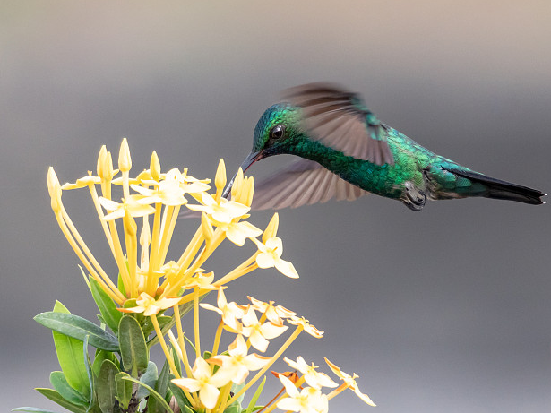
<question>Seen from the camera, which is farther off, the green hummingbird located at (355, 156) or pixel (300, 195)?</question>
<answer>pixel (300, 195)</answer>
<question>Is it pixel (169, 189) or pixel (361, 170) that's farther from the camera?</question>
<answer>pixel (361, 170)</answer>
<question>How far from the camera would you say pixel (208, 203) is in cm?</question>
<answer>22.7</answer>
<question>How long would a straight line from pixel (300, 195) to the green hummingbird located at (355, 156) be in cm?</question>
<answer>6.3</answer>
<question>For the log: distance between pixel (169, 189) and pixel (361, 170) in cm?</question>
<answer>10.7</answer>
